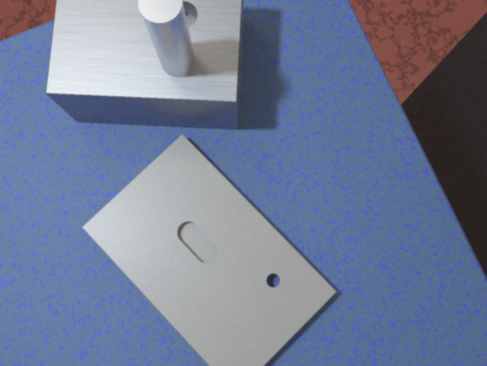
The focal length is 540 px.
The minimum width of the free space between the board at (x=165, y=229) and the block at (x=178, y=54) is 0.7 cm.
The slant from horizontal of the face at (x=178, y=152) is 0°.
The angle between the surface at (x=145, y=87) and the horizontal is 0°.
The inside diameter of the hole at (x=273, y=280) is 0.8 cm.
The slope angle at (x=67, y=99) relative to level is 90°.
